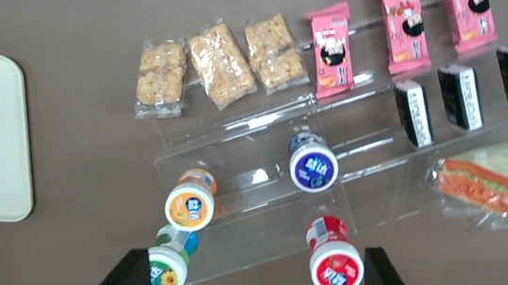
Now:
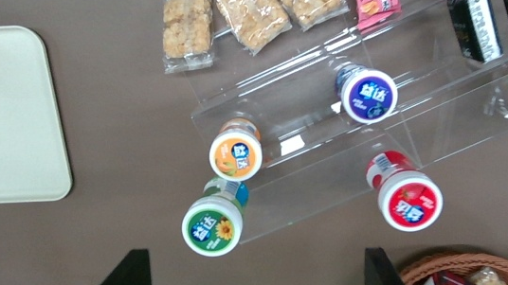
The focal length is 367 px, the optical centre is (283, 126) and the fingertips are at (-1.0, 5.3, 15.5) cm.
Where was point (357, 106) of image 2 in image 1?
[302, 176]
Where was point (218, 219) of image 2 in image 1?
[164, 269]
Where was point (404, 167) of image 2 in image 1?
[337, 235]
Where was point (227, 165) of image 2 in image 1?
[181, 216]
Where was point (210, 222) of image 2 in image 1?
[157, 272]
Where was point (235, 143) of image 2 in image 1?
[190, 197]
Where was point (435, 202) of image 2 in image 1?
[357, 271]
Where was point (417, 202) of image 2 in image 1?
[342, 270]
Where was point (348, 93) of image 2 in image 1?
[294, 164]
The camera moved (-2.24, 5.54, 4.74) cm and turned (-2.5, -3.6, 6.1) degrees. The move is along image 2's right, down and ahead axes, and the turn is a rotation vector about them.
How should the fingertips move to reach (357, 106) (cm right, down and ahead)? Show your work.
Match in image 1: (302, 176)
Lens distortion: small
Corrected for the turn = (302, 176) rotated by (2.5, 3.6, -6.1) degrees = (329, 157)
Disparity in y = 157 − 106 = 51 px
Pixels from centre = 157 − 126 = 31 px
Depth = (focal length × move down − pixels from centre × move ahead) ÷ disparity = (367 × 5.54 − 31 × 4.74) ÷ 51 = (2033.18 − 146.94) ÷ 51 = 1886.24 ÷ 51 = 37.0 cm
Right of the camera = (x − centre x) × depth ÷ focal length = (357 − 283) × 37.0 ÷ 367 = 7.5 cm
Down from the camera = (y − centre y) × depth ÷ focal length = (106 − 126) × 37.0 ÷ 367 = -2.0 cm
From the fingertips = (right, down, depth) − fingertips = (7.5, -2.0, 37.0) − (-1.0, 5.3, 15.5) = (8.5, -7.3, 21.5) cm
Between the fingers? no
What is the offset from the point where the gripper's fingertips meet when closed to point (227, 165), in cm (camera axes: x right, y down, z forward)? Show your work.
Match in image 1: (181, 216)
Lens distortion: small
Corrected for the turn = (181, 216) rotated by (2.5, 3.6, -6.1) degrees = (215, 207)
Disparity in y = 207 − 165 = 42 px
Pixels from centre = 207 − 126 = 81 px
Depth = (focal length × move down − pixels from centre × move ahead) ÷ disparity = (367 × 5.54 − 81 × 4.74) ÷ 42 = (2033.18 − 383.94) ÷ 42 = 1649.24 ÷ 42 = 39.3 cm
Right of the camera = (x − centre x) × depth ÷ focal length = (227 − 283) × 39.3 ÷ 367 = -6.0 cm
Down from the camera = (y − centre y) × depth ÷ focal length = (165 − 126) × 39.3 ÷ 367 = 4.2 cm
From the fingertips = (right, down, depth) − fingertips = (-6.0, 4.2, 39.3) − (-1.0, 5.3, 15.5) = (-5.0, -1.1, 23.8) cm
Between the fingers? no
